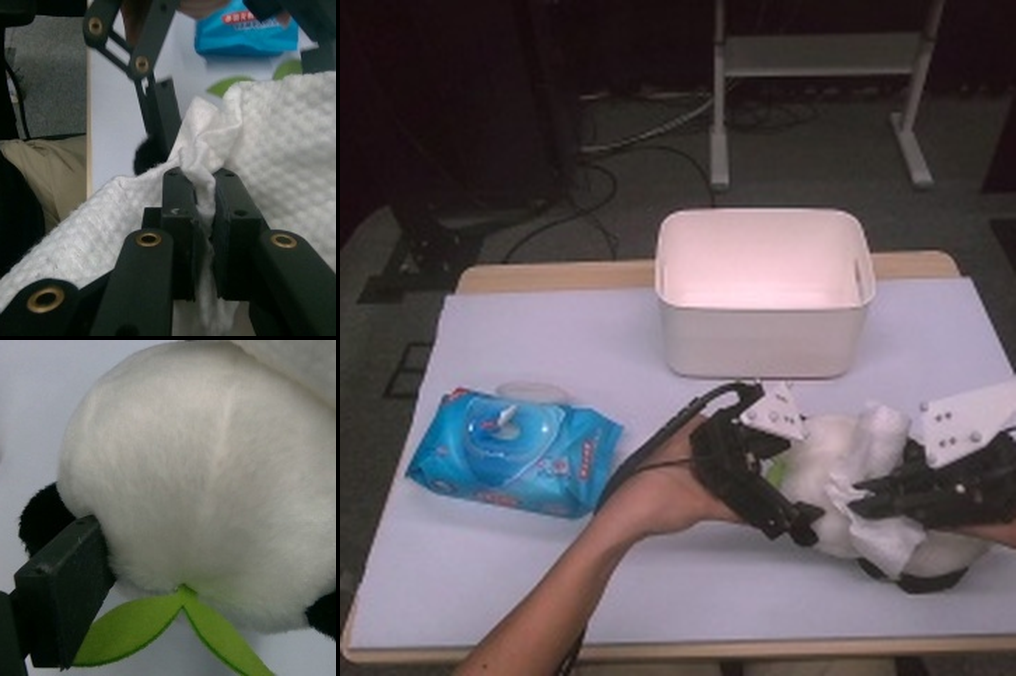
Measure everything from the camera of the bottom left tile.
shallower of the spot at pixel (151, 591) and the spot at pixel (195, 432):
The spot at pixel (195, 432)
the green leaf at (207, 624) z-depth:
82 millimetres
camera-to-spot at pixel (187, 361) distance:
78 millimetres
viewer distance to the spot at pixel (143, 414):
78 millimetres
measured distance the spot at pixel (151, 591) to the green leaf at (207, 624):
21 millimetres
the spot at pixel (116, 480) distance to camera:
83 millimetres
